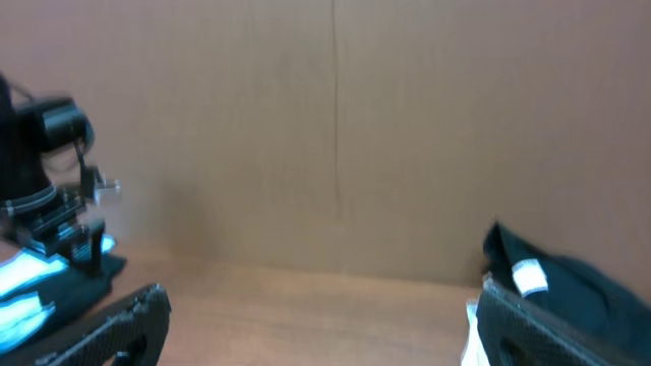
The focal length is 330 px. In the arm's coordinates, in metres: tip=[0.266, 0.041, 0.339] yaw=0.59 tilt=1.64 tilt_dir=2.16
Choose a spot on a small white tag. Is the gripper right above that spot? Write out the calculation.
Small white tag: pixel (530, 278)
Where the gripper would land: below the picture
Offset right in the picture: about 0.234 m
Offset up in the picture: about 0.245 m
Picture right, in the arm's axes = (cos(yaw), sin(yaw)) = (cos(0.59), sin(0.59)) = (0.831, 0.556)
Picture up, in the arm's axes = (-sin(yaw), cos(yaw)) = (-0.556, 0.831)
Move = offset right * picture right + offset up * picture up = 0.234 * (0.831, 0.556) + 0.245 * (-0.556, 0.831) = (0.058, 0.334) m
New position = tip + move = (0.266, 0.041) + (0.058, 0.334) = (0.324, 0.375) m
Length of the move = sqrt(0.058^2 + 0.334^2) = 0.339 m
Lined up (within 0.02 m)? 0.339 >= 0.02, so no
